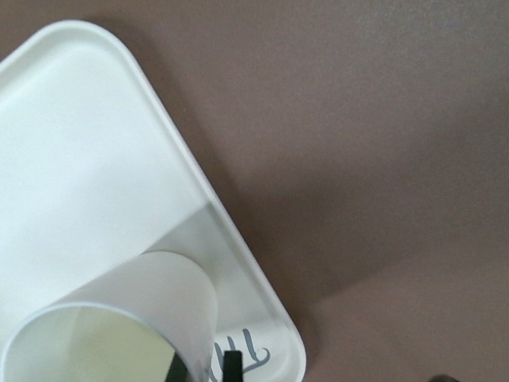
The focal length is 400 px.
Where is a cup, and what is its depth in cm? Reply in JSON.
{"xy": [98, 348], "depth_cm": 19.1}
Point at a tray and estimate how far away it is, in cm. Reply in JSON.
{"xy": [57, 172], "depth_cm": 20.8}
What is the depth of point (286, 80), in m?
0.184
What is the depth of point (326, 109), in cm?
18.5
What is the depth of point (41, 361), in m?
0.155
